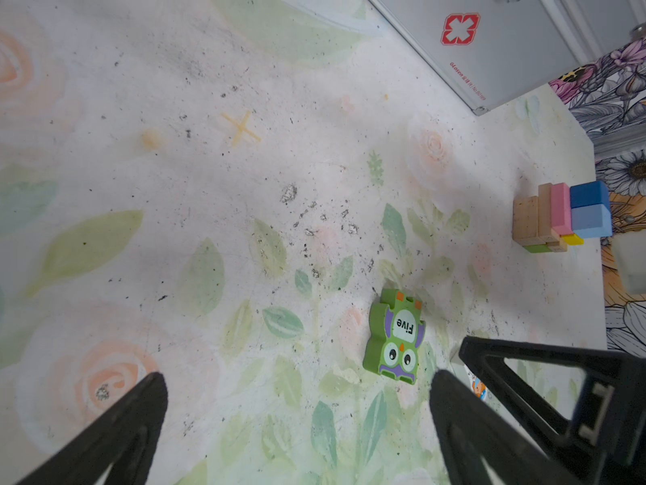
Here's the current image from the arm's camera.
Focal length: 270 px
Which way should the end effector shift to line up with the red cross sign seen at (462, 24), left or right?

Right.

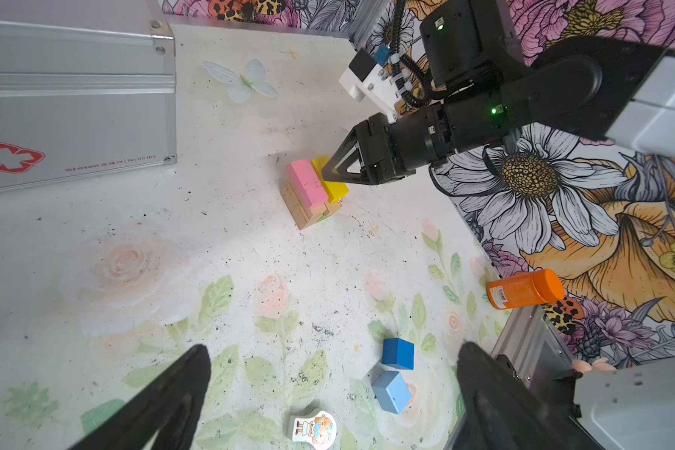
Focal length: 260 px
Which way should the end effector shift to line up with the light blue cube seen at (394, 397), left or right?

Right.

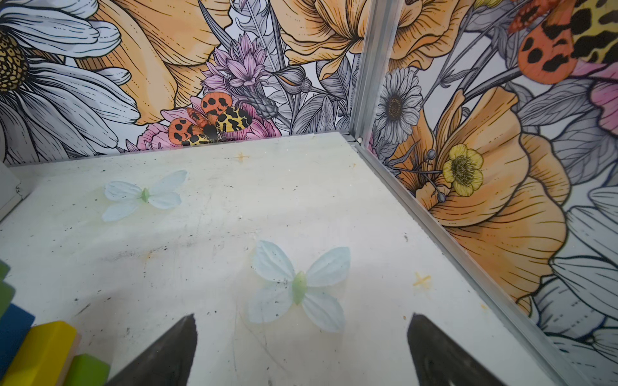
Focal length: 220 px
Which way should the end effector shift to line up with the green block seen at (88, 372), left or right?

Left.

